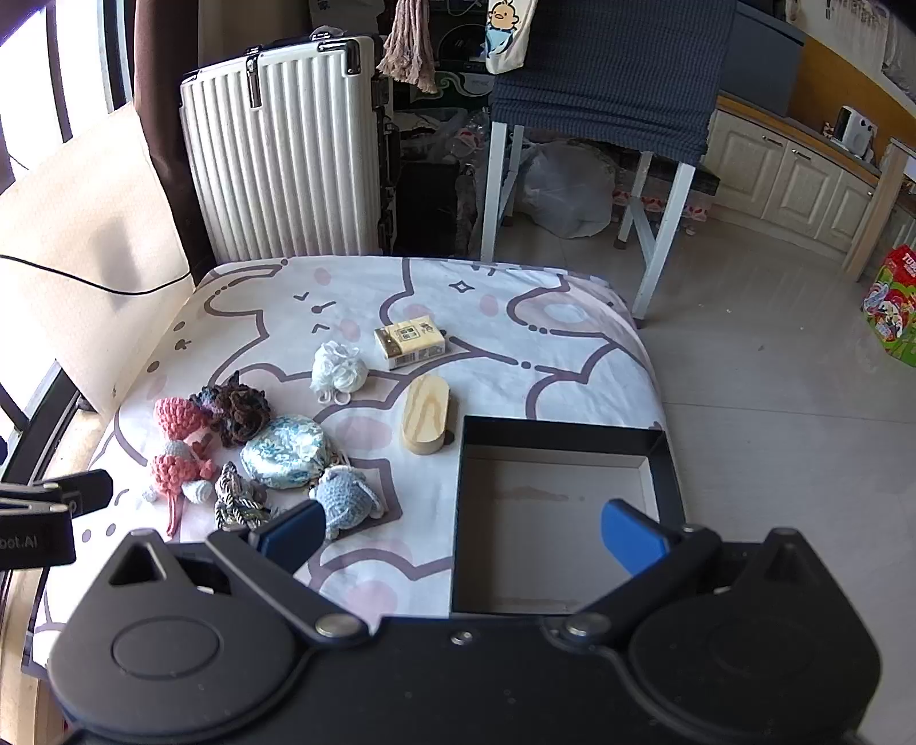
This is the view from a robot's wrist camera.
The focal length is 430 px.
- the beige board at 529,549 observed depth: 14.7in.
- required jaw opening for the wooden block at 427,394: 1.7in.
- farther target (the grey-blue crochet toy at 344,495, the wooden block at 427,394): The wooden block.
